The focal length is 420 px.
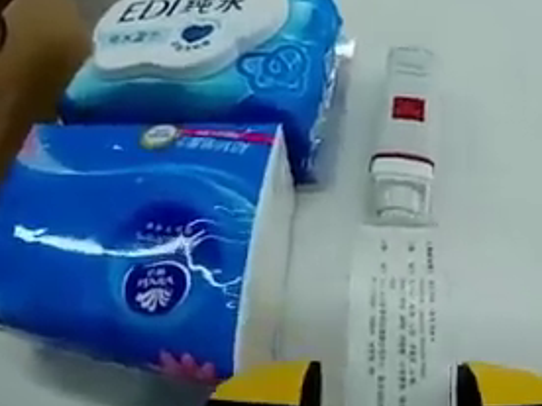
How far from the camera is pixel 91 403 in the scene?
0.550 feet

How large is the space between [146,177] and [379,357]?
0.10m

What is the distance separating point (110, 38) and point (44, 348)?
0.16 meters

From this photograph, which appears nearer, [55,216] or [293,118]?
[55,216]

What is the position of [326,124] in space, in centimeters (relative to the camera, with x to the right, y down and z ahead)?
(3.0, -4.3, 22.3)

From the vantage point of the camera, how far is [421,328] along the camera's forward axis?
0.10 m

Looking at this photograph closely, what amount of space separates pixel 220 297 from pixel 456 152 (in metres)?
0.15

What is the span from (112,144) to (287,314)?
100 mm

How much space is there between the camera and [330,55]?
204mm

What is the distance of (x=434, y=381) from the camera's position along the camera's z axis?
0.09m

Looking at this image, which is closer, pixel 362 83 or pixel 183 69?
pixel 183 69

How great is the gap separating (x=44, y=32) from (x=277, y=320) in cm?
23.2

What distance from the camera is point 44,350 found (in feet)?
0.60

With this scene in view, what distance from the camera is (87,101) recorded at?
7.43 inches

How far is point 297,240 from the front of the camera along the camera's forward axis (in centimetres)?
18.8

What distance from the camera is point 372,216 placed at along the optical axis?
0.618 feet

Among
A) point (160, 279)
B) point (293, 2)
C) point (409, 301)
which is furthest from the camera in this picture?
point (293, 2)

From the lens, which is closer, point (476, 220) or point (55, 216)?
point (55, 216)

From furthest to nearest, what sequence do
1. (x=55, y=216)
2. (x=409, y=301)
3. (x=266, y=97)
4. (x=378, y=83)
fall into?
(x=378, y=83), (x=266, y=97), (x=55, y=216), (x=409, y=301)

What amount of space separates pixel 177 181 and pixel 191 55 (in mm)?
63

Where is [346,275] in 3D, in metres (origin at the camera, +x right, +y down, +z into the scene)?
(0.032, 0.032, 0.176)

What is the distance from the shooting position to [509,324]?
15.0 centimetres

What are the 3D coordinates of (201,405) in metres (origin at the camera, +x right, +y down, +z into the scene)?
(-0.034, 0.085, 0.161)
